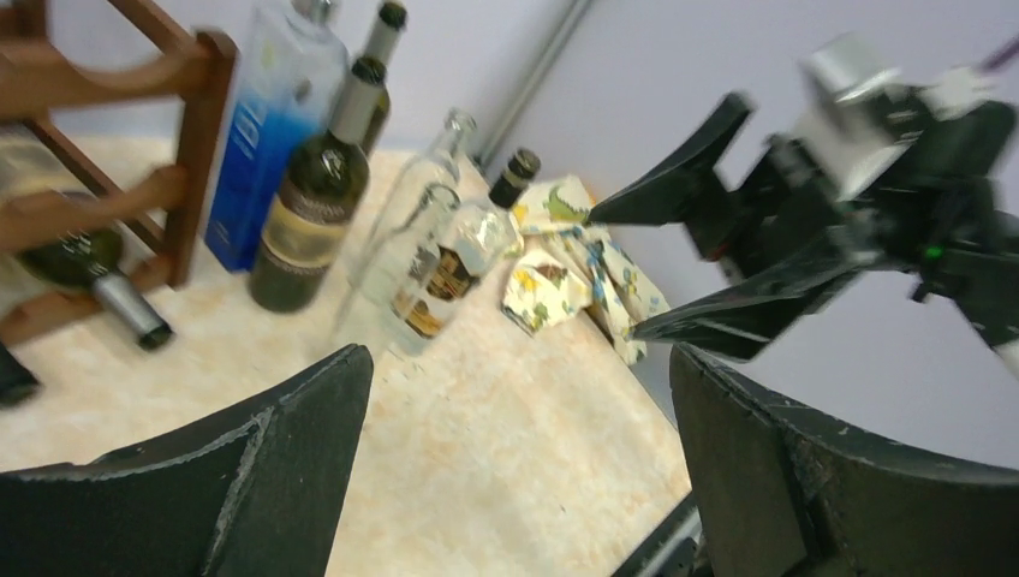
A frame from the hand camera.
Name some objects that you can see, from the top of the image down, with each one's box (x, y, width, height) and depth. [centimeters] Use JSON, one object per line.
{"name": "wooden wine rack", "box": [0, 0, 237, 346], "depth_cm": 41.6}
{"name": "blue glass bottle", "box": [205, 0, 145, 272], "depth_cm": 41.7}
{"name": "dark green wine bottle", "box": [362, 1, 45, 156], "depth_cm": 51.2}
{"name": "dark green wine bottle", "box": [248, 56, 138, 257], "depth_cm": 45.4}
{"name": "clear glass bottle", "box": [340, 108, 136, 176], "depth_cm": 53.3}
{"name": "clear glass bottle", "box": [394, 148, 147, 209], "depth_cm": 51.2}
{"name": "patterned cloth", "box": [502, 176, 167, 188], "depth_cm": 85.2}
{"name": "clear glass bottle", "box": [320, 183, 140, 176], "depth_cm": 54.6}
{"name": "dark green wine bottle", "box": [16, 192, 158, 159], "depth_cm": 43.3}

